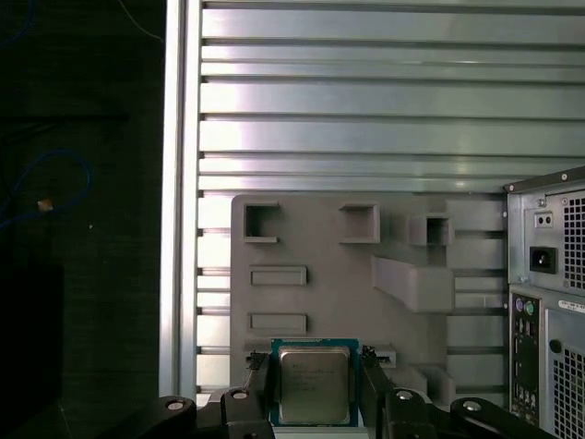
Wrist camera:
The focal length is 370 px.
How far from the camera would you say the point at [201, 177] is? It's about 37.8 cm away.
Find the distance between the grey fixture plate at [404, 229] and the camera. The grey fixture plate at [404, 229] sits about 37.0 cm away.
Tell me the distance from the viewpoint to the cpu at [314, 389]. Looks like 14.8 cm.
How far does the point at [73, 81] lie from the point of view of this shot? Estimated at 123.9 cm.
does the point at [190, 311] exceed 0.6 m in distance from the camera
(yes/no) No.
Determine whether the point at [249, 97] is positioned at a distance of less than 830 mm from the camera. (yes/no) Yes.
